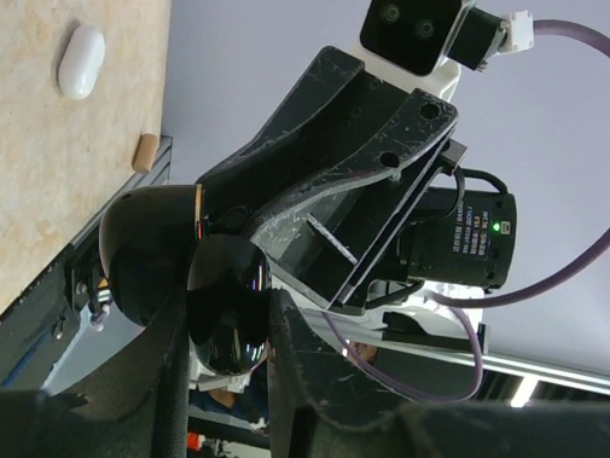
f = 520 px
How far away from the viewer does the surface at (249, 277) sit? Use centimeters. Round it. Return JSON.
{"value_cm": 13}
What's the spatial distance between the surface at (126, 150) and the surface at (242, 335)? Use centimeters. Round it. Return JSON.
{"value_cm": 56}
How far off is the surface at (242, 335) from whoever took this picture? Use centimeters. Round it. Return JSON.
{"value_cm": 13}
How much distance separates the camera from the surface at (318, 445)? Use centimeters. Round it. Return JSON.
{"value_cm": 7}
